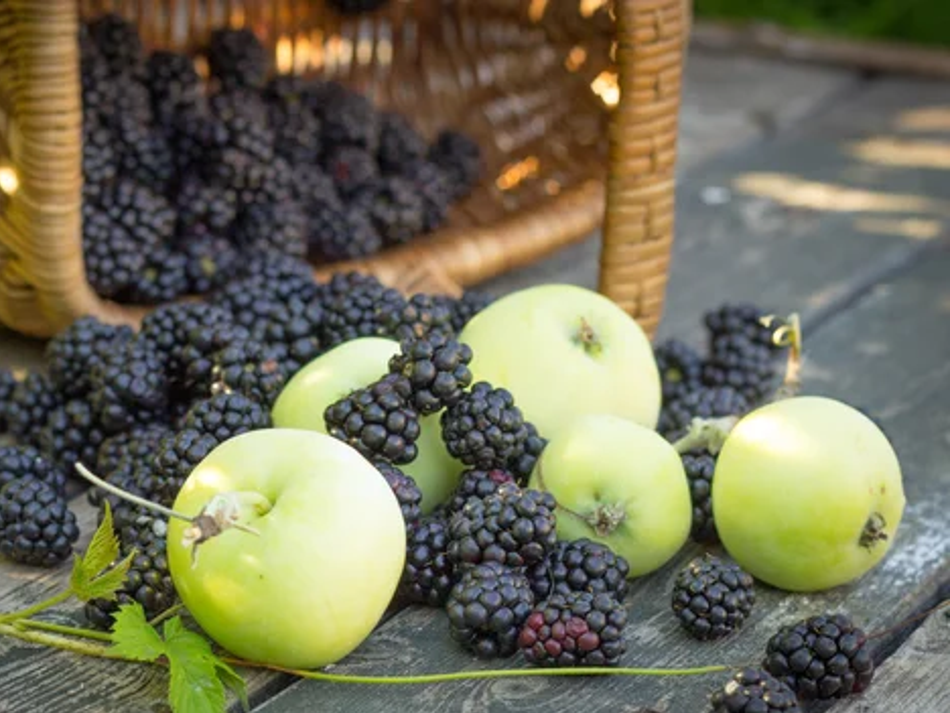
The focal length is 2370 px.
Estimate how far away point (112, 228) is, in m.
0.696
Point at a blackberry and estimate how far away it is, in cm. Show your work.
Pixel: (141, 567)
Opposite edges: (110, 628), (149, 512)
Apparent size = √((149 - 110)² + (628 - 512)²) = 122 px
Actual size ≈ 2.9 cm
Depth = focal length × actual size / apparent size = 2370 × 2.9 / 122 = 56.3 cm
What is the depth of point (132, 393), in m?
0.615
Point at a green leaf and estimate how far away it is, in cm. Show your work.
Pixel: (100, 563)
Opposite edges: (90, 600), (108, 502)
Apparent size = √((108 - 90)² + (600 - 502)²) = 100 px
Actual size ≈ 2.2 cm
Depth = focal length × actual size / apparent size = 2370 × 2.2 / 100 = 52.1 cm
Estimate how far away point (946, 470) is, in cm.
64.5
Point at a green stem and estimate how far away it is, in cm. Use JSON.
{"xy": [37, 608], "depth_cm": 53.6}
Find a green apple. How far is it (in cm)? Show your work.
Pixel: (289, 547)
Opposite edges: (289, 429), (289, 667)
Apparent size = 667 - 429 = 238 px
Actual size ≈ 5.3 cm
Depth = focal length × actual size / apparent size = 2370 × 5.3 / 238 = 52.8 cm
